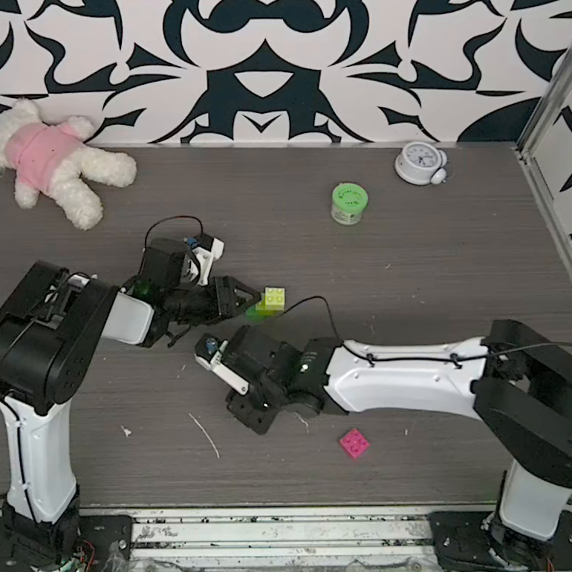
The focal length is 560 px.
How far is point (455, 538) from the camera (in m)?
0.753
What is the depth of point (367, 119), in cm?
122.7
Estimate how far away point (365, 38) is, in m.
1.084
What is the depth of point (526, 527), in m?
0.626
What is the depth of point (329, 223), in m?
1.108
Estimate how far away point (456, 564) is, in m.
0.709
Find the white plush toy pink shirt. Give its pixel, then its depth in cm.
(44, 157), 108.0 cm
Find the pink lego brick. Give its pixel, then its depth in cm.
(353, 443), 82.1 cm
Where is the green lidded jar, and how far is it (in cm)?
(349, 199), 108.0 cm
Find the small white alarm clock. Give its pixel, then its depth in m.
(422, 163), 1.156 m
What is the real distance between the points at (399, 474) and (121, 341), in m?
0.456
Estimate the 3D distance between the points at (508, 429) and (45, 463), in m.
0.451
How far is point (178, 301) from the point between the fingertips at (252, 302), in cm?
16.0
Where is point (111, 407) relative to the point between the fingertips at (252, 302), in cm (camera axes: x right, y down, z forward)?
-22.2, 14.7, -9.0
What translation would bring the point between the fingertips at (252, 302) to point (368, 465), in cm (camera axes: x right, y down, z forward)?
16.5, 21.2, -14.5
